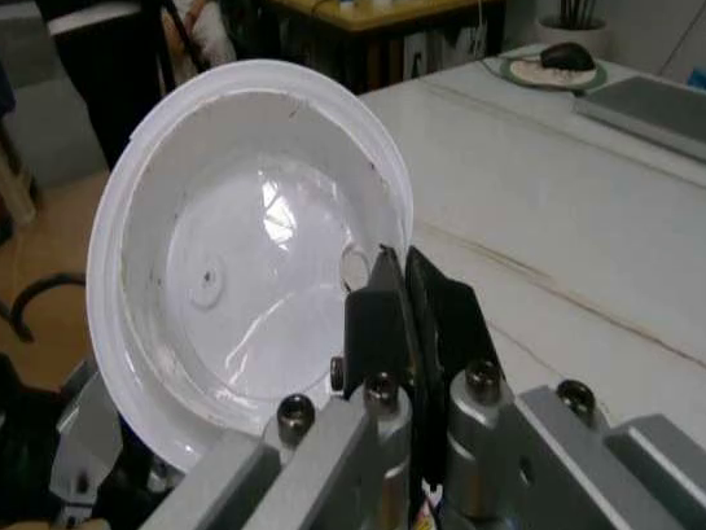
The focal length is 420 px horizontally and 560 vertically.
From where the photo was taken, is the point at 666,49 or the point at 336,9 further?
the point at 666,49

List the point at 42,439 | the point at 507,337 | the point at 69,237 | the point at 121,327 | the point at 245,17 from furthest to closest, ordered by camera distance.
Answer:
the point at 245,17
the point at 69,237
the point at 507,337
the point at 42,439
the point at 121,327

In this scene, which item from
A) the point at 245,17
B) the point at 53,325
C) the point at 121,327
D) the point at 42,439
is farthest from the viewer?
the point at 245,17

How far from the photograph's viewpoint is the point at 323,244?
6.42 inches

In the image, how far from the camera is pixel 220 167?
0.168 metres

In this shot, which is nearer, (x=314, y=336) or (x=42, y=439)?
(x=314, y=336)

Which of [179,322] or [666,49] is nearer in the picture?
[179,322]

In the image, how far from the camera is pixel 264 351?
15.2cm

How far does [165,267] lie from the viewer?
15.8cm

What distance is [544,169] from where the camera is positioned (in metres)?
0.621

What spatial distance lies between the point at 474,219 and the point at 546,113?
0.336 metres

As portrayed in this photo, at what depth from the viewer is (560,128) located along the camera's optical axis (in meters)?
0.714

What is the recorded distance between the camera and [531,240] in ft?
1.644

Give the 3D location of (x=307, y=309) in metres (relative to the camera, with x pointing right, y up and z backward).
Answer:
(-0.017, -0.012, -0.156)

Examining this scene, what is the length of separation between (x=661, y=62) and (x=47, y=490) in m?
2.964

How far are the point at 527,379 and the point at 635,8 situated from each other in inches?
108.63

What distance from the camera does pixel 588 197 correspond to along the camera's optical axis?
0.559 meters

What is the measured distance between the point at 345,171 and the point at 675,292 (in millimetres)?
425

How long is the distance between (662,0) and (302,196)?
2887 mm

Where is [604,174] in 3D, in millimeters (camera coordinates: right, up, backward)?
(360, 97, -596)

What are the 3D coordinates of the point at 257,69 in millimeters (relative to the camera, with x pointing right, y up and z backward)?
(-38, 58, -168)

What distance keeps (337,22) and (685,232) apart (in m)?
1.353

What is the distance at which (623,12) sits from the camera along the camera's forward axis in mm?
2435
